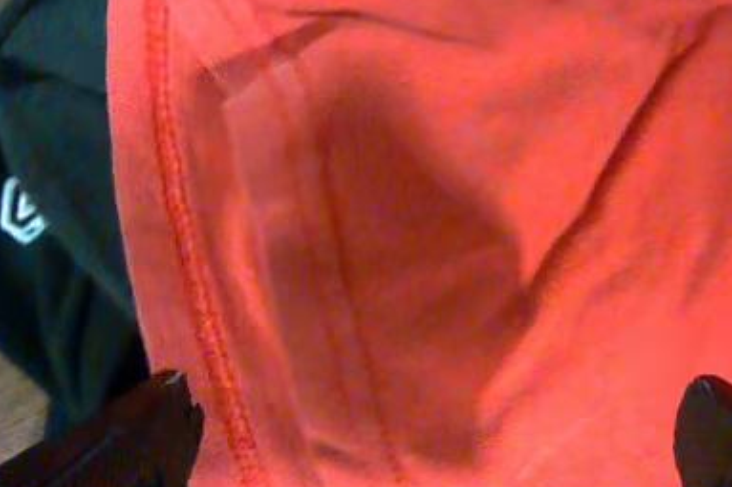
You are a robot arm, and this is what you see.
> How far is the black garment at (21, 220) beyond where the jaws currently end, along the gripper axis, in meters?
0.045 meters
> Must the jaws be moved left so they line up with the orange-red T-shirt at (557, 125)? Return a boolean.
false
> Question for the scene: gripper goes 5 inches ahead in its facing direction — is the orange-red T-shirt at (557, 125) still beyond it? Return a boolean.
false
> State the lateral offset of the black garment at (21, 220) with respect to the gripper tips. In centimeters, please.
8.9 centimeters left
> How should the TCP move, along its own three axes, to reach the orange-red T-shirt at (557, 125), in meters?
0.027 meters right, 0.024 meters up, 0.062 meters forward
